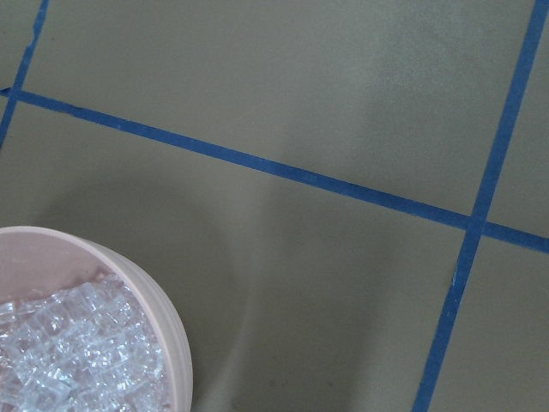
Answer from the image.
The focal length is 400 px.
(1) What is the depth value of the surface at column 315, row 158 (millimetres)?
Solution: The camera is 302 mm from the surface at column 315, row 158.
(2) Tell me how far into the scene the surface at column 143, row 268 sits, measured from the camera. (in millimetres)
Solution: Somewhere near 320 mm.
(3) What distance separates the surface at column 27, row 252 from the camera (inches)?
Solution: Roughly 10.5 in from the viewpoint.
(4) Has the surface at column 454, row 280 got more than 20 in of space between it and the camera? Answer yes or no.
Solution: No
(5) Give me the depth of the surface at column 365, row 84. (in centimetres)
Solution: Around 29.9 cm.
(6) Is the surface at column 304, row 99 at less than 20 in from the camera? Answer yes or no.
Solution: Yes
